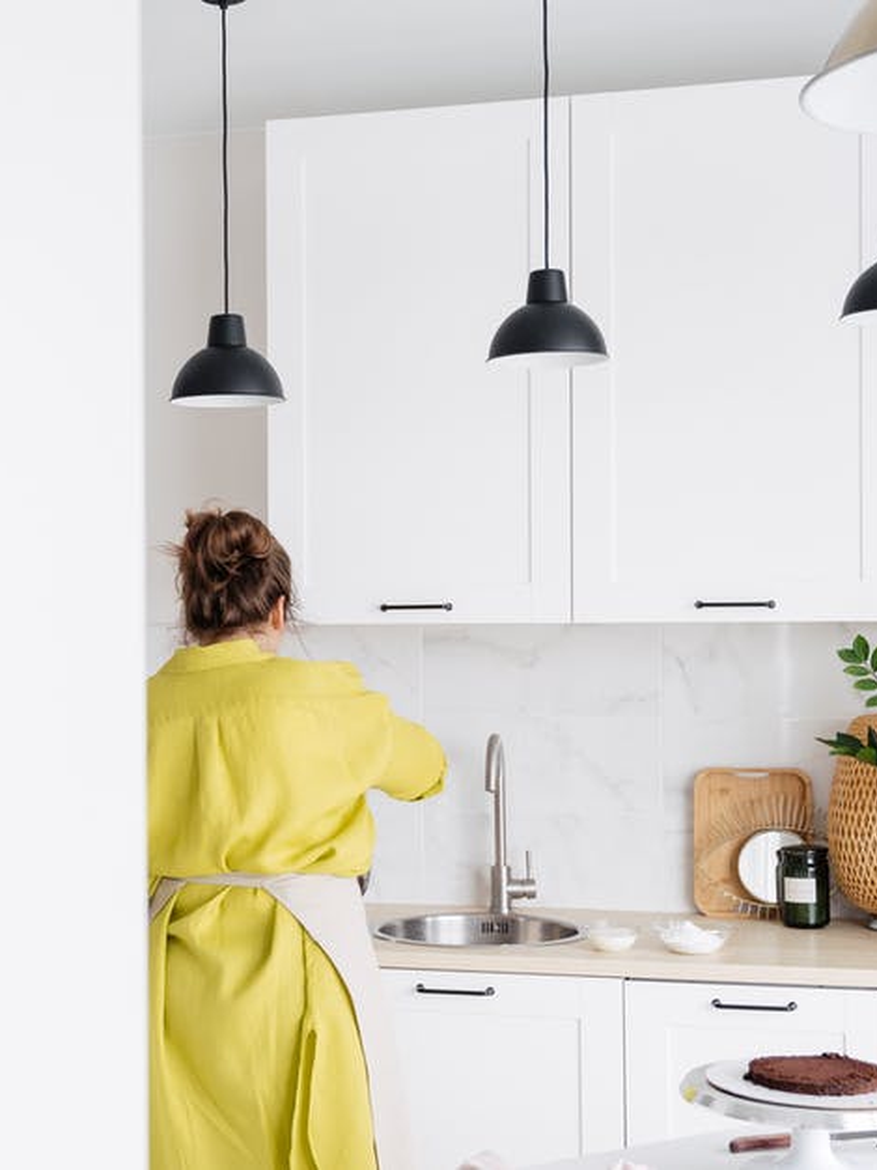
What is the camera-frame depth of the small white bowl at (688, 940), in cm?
259.6
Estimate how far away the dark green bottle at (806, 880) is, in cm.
277.3
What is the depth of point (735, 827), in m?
2.945
